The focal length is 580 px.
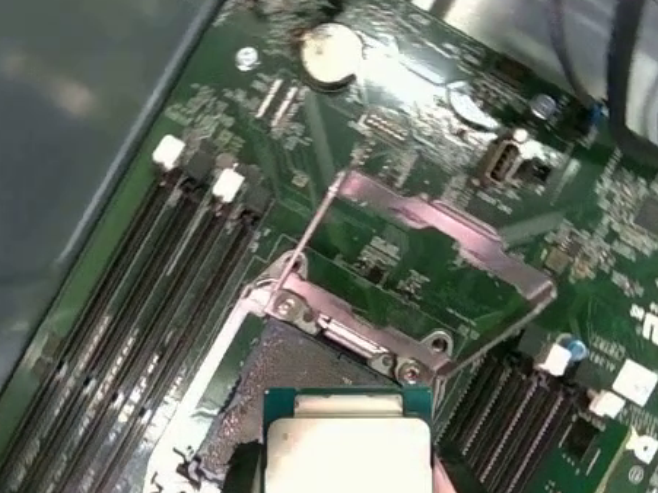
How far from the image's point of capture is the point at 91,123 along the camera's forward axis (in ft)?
0.491

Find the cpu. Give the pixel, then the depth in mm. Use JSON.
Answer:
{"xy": [346, 479], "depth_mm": 150}

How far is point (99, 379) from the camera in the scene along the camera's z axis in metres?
0.187

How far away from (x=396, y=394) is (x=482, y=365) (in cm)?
5.1

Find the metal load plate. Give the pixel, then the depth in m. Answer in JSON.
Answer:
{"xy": [434, 245], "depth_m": 0.195}

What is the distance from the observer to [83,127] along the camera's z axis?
0.148m

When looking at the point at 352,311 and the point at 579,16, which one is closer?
the point at 352,311

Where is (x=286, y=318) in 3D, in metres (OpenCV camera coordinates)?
(-0.014, 0.023, 0.185)

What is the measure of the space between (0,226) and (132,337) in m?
0.066

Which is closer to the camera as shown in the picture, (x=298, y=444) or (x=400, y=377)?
(x=298, y=444)

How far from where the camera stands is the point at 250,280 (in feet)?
0.625

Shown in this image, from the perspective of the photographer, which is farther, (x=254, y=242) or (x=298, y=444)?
(x=254, y=242)

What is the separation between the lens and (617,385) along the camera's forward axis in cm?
20.0

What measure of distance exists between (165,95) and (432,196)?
0.311ft

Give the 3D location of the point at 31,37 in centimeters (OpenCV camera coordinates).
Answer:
(-5.5, -3.9, 10.4)

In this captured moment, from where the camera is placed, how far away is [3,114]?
109mm

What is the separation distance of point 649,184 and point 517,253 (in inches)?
2.06

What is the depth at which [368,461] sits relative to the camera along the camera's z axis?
0.151m

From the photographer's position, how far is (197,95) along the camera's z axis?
189 mm
